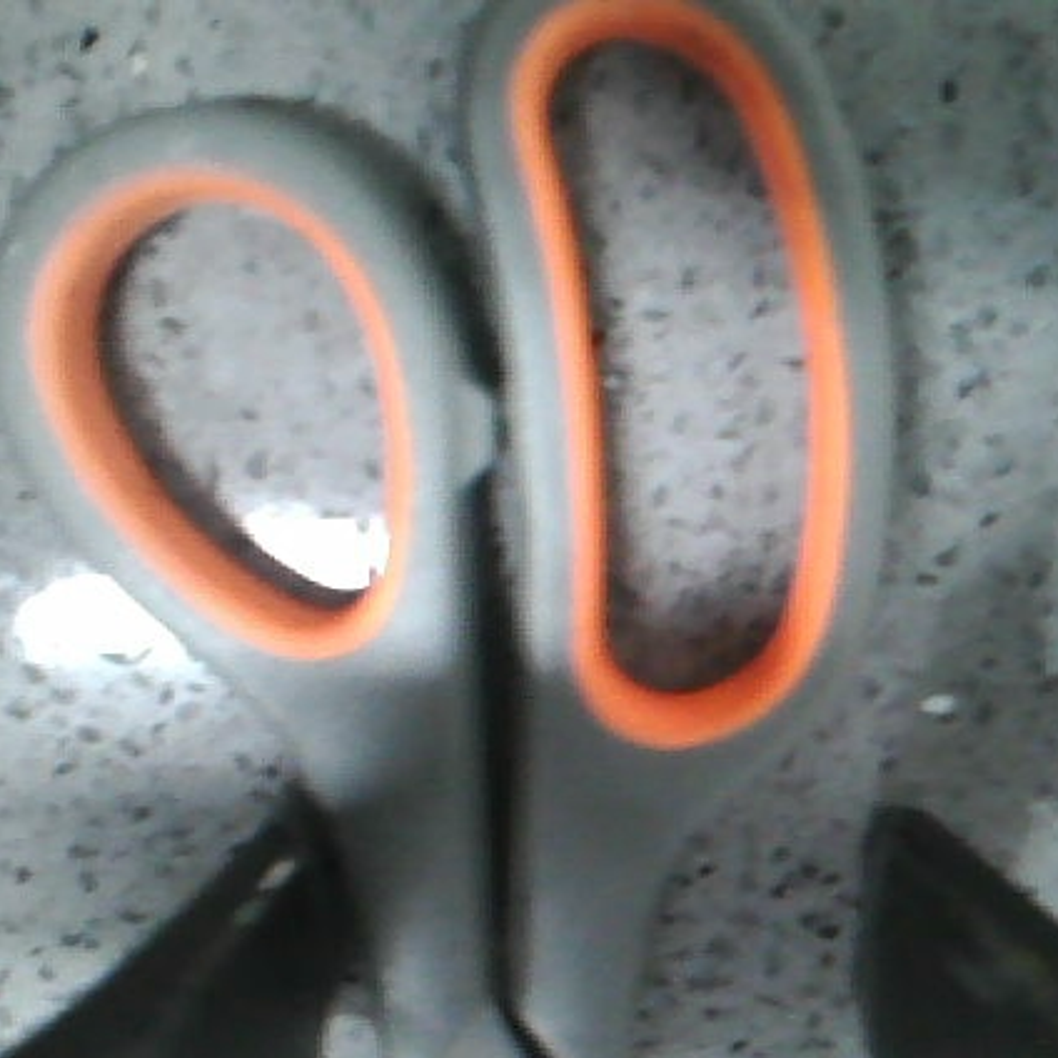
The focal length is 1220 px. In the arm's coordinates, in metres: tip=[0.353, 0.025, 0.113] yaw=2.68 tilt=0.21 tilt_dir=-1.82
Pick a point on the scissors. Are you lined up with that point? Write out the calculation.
Scissors: pixel (530, 867)
Going straight down, the gripper lands at: (610, 905)
Gap right in the image ≈ -0.008 m
Gap up in the image ≈ 0.004 m
Image right, in the arm's axes = (cos(yaw), sin(yaw)) = (cos(2.68), sin(2.68)) = (-0.895, 0.445)
Image up, in the arm's axes = (-sin(yaw), cos(yaw)) = (-0.445, -0.895)
Move = gap right · image right + gap up · image up = -0.008 · (-0.895, 0.445) + 0.004 · (-0.445, -0.895) = (0.005, -0.007) m
New position = tip + move = (0.353, 0.025) + (0.005, -0.007) = (0.358, 0.018) m
Length of the move = √(0.005² + (-0.007)²) = 0.009 m
Lined up (within 0.02 m)? 0.009 < 0.02, so yes
